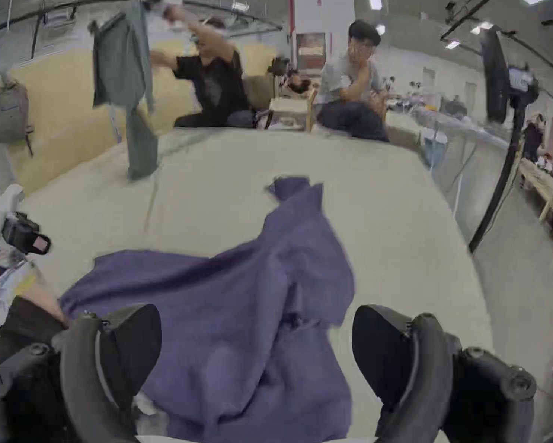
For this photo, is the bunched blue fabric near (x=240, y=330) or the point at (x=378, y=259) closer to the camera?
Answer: the bunched blue fabric near (x=240, y=330)
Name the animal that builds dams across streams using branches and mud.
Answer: The beaver.
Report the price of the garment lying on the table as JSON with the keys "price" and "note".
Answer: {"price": null, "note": "The price can't be told from the photo."}
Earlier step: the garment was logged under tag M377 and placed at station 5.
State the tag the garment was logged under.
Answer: The garment was logged under tag M377.
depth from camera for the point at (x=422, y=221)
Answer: 47.9 cm
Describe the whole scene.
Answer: A wrinkled purple-blue cloth lies on a pale table in front of a black gripper. Behind the table, people are seated in a large indoor workspace, and a grey-green garment is held up in the air on the left. Ceiling lights and more work tables can be seen in the background.
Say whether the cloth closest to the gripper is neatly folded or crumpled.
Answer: It is crumpled, lying loosely spread out with wrinkles.
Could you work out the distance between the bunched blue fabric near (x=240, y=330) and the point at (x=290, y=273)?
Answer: 12.3 cm
